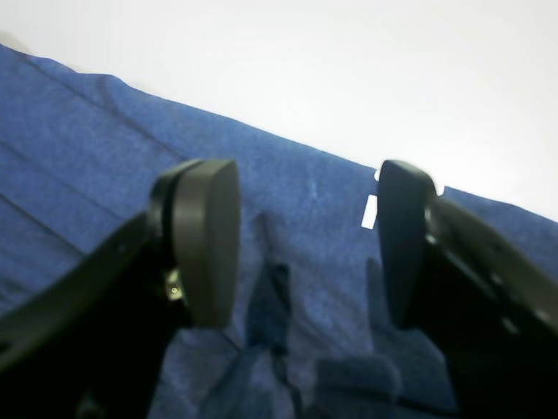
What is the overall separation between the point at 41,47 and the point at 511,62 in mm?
346

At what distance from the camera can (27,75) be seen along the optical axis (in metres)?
0.318

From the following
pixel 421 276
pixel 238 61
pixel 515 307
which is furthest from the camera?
pixel 238 61

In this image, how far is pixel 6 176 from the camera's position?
31.0 cm

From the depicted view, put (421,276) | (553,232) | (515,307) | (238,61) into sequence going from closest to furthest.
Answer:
(515,307) → (421,276) → (553,232) → (238,61)

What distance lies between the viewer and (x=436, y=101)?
21.9 cm

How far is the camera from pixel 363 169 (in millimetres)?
218

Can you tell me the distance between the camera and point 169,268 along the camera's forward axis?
0.087m

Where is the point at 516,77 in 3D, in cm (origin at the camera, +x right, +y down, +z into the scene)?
(13.2, -7.4, 20.6)

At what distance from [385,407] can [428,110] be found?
16.1 centimetres

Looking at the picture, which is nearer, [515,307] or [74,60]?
[515,307]

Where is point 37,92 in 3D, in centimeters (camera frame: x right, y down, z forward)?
(-17.2, -8.5, 31.0)

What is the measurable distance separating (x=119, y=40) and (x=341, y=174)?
0.207 meters

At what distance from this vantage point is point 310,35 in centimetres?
25.7

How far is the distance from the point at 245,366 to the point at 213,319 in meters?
0.139

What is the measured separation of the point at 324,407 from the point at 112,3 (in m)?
0.323

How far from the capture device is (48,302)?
68 millimetres

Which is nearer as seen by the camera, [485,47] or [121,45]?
[485,47]

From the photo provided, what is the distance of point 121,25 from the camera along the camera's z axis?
31.5cm

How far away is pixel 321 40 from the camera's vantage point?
0.253m

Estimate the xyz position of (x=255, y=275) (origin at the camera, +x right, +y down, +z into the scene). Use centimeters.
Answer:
(-1.2, 3.7, 22.8)

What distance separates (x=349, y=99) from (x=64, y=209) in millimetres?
203

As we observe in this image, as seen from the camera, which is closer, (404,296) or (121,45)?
(404,296)
